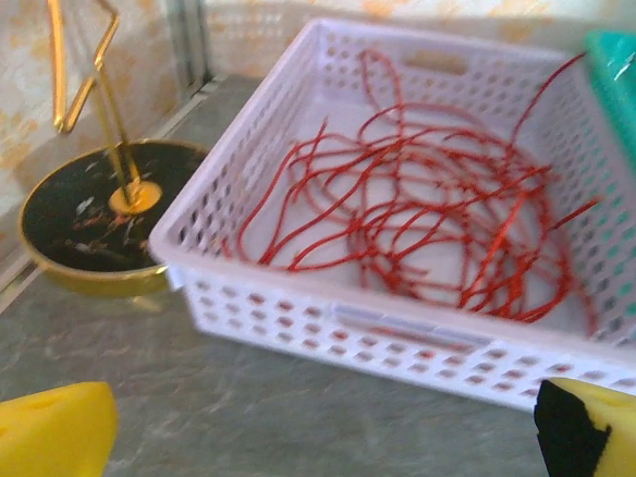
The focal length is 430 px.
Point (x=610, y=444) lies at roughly 2.7 inches from the camera.
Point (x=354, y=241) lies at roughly 12.4 inches from the camera.
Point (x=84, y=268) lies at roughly 10.5 inches from the camera.
